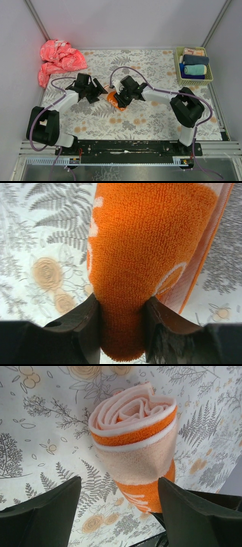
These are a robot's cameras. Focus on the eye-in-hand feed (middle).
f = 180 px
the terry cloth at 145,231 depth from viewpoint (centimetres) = 9.4
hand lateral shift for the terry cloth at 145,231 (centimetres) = right: 1.2
